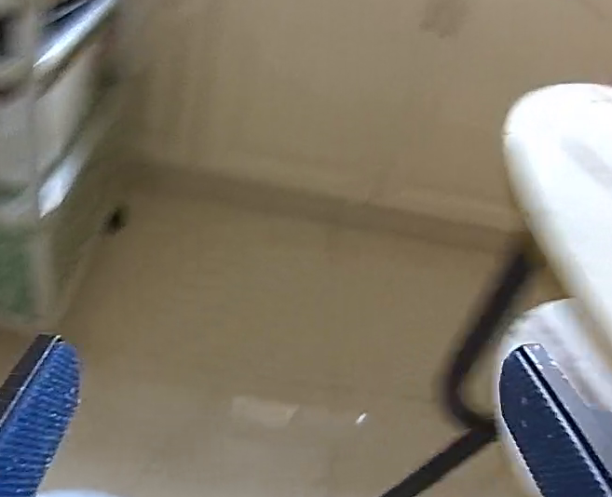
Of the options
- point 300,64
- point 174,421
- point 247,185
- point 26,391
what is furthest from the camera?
point 247,185

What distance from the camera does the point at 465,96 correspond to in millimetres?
1199

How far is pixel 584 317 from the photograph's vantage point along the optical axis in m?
0.318

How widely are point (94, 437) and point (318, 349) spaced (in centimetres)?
48.0

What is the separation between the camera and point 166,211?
1.382m

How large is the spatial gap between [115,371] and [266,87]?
65.6 centimetres

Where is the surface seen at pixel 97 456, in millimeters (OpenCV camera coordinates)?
(-350, 360, 916)

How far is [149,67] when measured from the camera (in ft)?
3.880

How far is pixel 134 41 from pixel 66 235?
0.441 m

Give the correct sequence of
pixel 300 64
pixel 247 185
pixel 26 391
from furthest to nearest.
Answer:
pixel 247 185
pixel 300 64
pixel 26 391

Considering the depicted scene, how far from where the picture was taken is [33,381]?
0.093 meters

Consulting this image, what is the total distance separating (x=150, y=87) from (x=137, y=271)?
1.312 ft

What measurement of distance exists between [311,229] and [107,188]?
1.675 ft

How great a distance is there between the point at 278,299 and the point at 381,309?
0.231 meters

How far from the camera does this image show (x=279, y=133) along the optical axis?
4.262 ft

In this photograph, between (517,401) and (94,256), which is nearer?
(517,401)

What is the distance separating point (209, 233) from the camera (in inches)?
53.66

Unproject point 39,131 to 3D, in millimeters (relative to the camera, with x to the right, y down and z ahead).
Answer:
(-369, -156, 746)

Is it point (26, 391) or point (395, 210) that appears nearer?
point (26, 391)

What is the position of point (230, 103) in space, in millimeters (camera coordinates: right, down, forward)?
(-164, -312, 1245)

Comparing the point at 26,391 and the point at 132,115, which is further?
the point at 132,115

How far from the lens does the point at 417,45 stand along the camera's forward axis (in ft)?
3.698

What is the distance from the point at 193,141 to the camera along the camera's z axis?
4.346 feet
